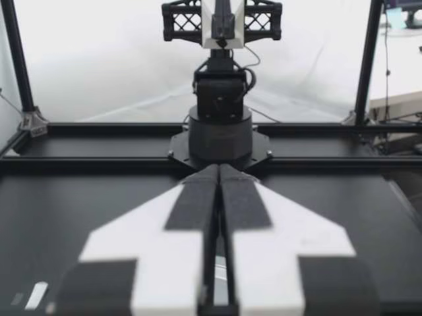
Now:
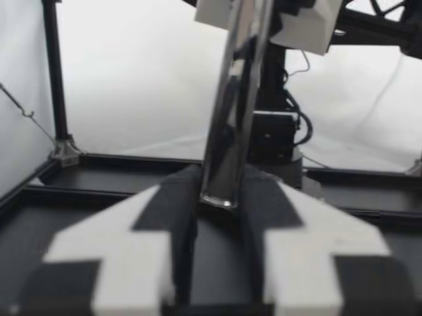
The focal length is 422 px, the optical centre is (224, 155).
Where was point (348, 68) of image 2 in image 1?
[290, 30]
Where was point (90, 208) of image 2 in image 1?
[66, 173]
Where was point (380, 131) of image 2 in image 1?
[321, 87]
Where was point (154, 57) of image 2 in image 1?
[110, 28]
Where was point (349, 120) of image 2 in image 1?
[293, 78]
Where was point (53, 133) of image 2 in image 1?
[20, 107]
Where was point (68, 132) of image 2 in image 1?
[34, 104]
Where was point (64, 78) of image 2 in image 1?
[24, 53]
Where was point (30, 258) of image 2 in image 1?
[20, 220]
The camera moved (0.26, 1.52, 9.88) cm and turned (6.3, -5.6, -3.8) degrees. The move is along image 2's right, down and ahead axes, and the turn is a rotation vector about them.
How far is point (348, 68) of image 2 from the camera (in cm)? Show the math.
Same point in image 1: (290, 30)
Lens distortion: small
With the camera's turn undone = (290, 30) rotated by (-6.3, 5.6, 3.8) degrees = (337, 83)
Shift in y = 83 - 68 = 15 px
Pixels from centre = 83 - 155 = -72 px
Depth = (focal length · move down - pixels from centre · move ahead) / shift = (422 · 1.52 - (-72) · 9.88) / 15 = (641.44 - (-711.36)) / 15 = 1352.8 / 15 = 90.2 cm
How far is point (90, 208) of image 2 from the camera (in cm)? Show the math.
Same point in image 1: (66, 173)
Lens distortion: small
With the camera's turn undone = (66, 173) rotated by (-6.3, 5.6, 3.8) degrees = (108, 210)
Shift in x = 108 - 90 = 18 px
Pixels from centre = 108 - 224 = -116 px
Depth = (focal length · move right - pixels from centre · move ahead) / shift = (422 · 0.26 - (-116) · 9.88) / 18 = (109.72 - (-1146.08)) / 18 = 1255.8 / 18 = 69.8 cm
